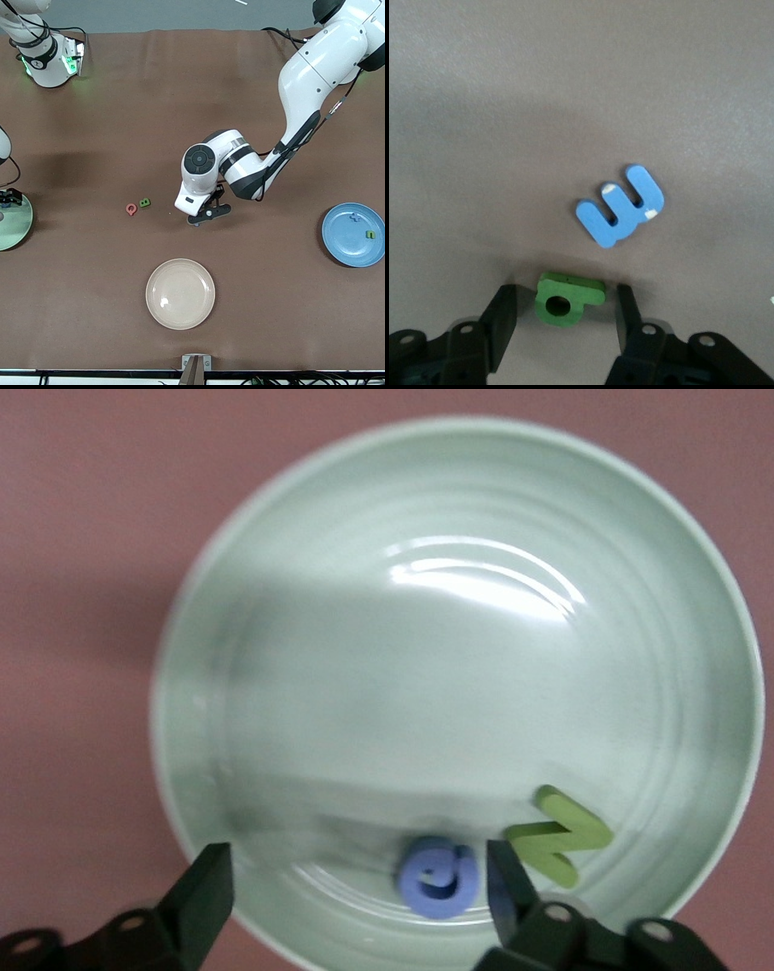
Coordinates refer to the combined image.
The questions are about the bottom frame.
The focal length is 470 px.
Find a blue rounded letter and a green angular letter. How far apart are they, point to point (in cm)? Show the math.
Blue rounded letter: at (443, 876), depth ≈ 17.2 cm
Green angular letter: at (558, 835), depth ≈ 16.9 cm
Offset in the image plane ≈ 4.4 cm
Depth offset = 17.2 - 16.9 = 0.3 cm
Straight-line distance = √(offset in the image plane² + depth offset²) = √(4.4² + 0.3²) = 4.4 cm
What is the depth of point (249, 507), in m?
0.142
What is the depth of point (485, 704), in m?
0.167
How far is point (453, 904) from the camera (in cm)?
17.2
